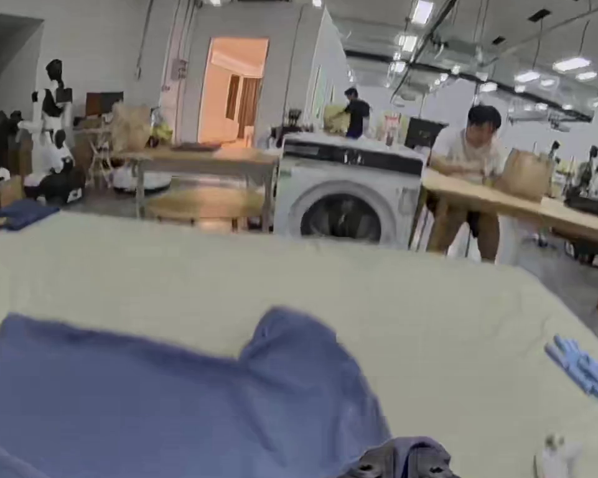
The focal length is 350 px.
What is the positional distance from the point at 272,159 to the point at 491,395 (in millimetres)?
1351

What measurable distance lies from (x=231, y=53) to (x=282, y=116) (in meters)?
1.83

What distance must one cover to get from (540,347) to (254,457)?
57.3 centimetres

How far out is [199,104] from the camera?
6.25 m

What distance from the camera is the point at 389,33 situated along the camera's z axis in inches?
286.33

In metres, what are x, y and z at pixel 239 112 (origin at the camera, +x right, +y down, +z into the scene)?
(-1.278, -2.534, 6.982)

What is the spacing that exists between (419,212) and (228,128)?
630.6cm

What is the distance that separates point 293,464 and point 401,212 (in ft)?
4.03

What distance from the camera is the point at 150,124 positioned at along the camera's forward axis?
5.549 feet

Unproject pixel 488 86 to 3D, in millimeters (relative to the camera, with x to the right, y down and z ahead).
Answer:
(3987, -3637, 6800)

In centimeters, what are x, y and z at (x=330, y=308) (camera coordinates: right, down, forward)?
(5.9, 13.2, 66.6)

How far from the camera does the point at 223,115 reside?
7.04 m

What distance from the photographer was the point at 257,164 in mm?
1616

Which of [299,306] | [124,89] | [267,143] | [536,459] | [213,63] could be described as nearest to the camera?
[536,459]

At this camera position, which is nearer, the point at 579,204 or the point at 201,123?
the point at 579,204

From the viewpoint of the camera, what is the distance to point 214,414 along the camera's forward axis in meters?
0.39

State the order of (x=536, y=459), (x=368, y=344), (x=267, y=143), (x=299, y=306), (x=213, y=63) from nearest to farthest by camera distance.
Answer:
(x=536, y=459) → (x=368, y=344) → (x=299, y=306) → (x=267, y=143) → (x=213, y=63)

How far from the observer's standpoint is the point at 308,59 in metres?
5.83

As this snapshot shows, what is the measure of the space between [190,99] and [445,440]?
6.91 meters

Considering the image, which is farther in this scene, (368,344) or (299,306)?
(299,306)

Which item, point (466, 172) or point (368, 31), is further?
point (368, 31)

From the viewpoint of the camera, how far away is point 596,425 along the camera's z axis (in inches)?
13.45

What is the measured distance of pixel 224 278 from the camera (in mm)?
764
